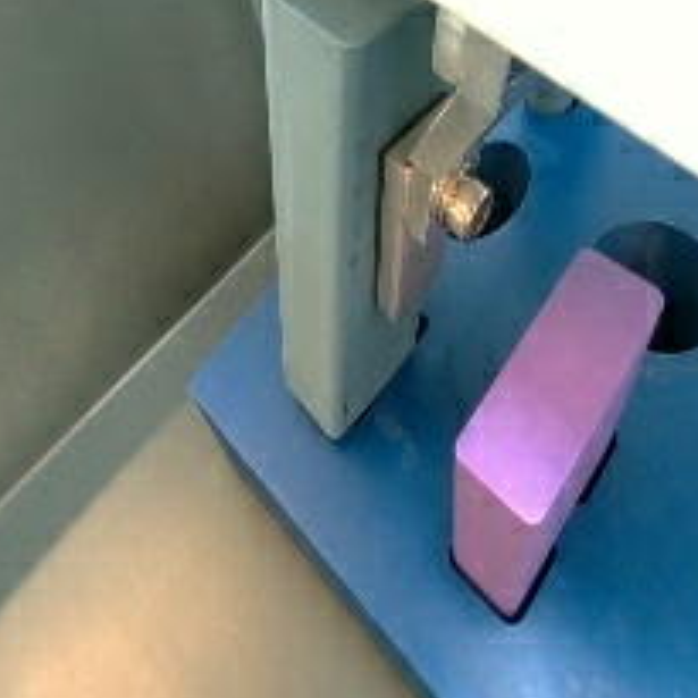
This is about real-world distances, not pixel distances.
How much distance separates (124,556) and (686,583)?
0.651 ft

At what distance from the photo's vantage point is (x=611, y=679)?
132 millimetres

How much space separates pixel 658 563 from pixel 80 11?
0.244 metres

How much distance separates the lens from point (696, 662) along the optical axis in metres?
0.131

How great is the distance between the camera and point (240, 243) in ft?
0.900

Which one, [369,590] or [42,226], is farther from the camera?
[42,226]

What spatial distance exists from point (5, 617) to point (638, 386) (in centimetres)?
24.7

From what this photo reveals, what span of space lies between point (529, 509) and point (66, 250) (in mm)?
206

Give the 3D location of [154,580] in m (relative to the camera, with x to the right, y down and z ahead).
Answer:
(-0.078, 0.070, 0.212)

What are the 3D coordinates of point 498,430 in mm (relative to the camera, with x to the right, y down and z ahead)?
(31, 13, 110)

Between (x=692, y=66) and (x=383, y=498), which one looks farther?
(x=383, y=498)

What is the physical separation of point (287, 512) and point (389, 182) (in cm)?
8.8

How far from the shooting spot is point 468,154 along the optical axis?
10.4 cm

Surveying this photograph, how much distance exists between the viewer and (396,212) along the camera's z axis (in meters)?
0.113

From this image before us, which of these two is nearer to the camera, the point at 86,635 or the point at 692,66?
the point at 692,66

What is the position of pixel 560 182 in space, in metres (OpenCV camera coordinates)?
(0.080, -0.048, 0.203)

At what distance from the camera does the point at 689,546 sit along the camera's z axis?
0.142 meters

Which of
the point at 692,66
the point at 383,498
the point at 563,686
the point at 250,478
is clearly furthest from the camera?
the point at 250,478

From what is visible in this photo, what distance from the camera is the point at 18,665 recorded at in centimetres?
20.5

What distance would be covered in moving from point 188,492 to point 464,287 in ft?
0.431

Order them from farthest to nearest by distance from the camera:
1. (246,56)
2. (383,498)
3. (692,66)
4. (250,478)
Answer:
(246,56)
(250,478)
(383,498)
(692,66)

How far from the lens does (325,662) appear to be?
190 millimetres

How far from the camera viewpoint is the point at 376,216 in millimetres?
119
